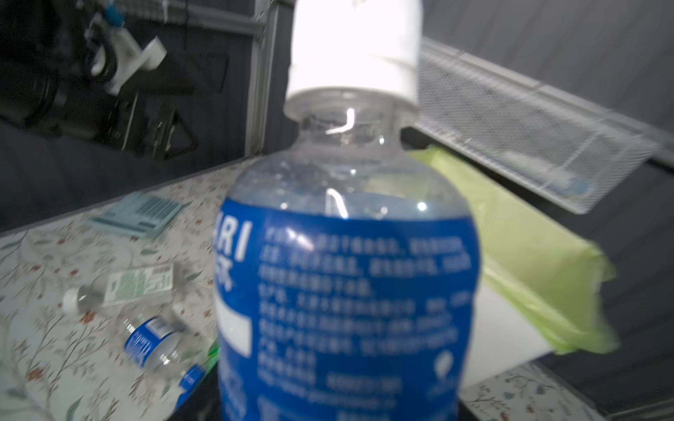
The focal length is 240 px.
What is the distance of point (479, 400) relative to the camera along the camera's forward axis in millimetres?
462

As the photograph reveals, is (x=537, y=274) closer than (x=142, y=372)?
No

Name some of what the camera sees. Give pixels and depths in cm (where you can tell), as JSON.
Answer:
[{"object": "bin", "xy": [518, 255], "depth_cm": 41.0}, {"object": "clear plastic bottle", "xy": [347, 291]}]

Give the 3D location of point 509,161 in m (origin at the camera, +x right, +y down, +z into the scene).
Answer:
(0.317, -0.071, 0.405)

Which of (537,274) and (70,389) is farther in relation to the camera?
(537,274)

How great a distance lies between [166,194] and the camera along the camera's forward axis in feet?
2.045

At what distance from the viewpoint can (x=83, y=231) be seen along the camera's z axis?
49.2cm

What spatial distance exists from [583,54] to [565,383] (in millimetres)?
653

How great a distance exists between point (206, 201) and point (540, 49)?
2.519 ft

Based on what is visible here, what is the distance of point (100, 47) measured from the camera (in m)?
0.239

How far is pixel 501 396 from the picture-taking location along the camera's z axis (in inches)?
18.84

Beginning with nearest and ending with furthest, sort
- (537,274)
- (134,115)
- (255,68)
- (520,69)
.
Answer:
(134,115) < (537,274) < (520,69) < (255,68)

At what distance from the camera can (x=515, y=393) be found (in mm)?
493

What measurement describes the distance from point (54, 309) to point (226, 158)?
0.567 metres

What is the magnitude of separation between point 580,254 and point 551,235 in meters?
0.039

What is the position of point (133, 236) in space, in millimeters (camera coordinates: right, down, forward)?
(-418, 63, 515)

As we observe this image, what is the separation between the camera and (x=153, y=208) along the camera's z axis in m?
0.553

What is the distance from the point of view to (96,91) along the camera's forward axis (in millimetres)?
248
